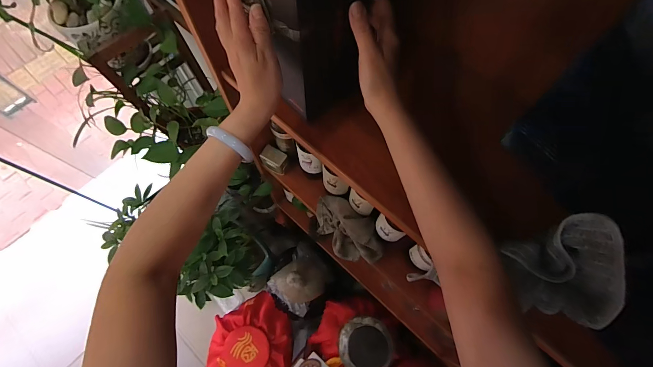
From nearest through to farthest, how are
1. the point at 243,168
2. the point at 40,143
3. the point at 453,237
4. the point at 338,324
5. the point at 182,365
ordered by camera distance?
the point at 453,237, the point at 243,168, the point at 338,324, the point at 182,365, the point at 40,143

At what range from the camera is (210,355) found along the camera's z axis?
127.5 centimetres

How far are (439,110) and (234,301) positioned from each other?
152.4 centimetres

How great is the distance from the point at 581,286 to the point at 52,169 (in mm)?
2474

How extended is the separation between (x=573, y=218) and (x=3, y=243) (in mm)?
2855

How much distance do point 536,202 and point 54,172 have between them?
2.42 meters

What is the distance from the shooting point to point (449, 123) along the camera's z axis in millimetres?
517

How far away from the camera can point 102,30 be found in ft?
2.10

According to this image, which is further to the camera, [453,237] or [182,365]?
[182,365]

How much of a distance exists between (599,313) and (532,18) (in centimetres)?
36.9

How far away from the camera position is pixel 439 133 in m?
0.53

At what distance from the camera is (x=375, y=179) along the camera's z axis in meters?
0.44

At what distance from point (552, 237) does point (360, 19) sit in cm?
33.2

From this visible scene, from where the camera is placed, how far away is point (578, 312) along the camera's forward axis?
0.35 m

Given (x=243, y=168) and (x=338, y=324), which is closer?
(x=243, y=168)

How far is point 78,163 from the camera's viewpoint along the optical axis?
1.97 meters

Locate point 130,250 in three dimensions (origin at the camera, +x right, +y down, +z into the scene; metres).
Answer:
(-0.190, 0.065, 0.290)

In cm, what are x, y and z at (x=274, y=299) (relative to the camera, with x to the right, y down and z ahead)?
(-23.6, 52.2, 135.4)

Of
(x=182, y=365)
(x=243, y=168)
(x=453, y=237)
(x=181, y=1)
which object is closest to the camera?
(x=453, y=237)

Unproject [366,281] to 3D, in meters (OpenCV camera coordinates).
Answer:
(0.142, 0.347, 1.060)

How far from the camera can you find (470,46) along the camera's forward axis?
1.534 ft

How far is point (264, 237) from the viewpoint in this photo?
5.752 ft

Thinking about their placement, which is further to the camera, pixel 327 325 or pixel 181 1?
pixel 327 325
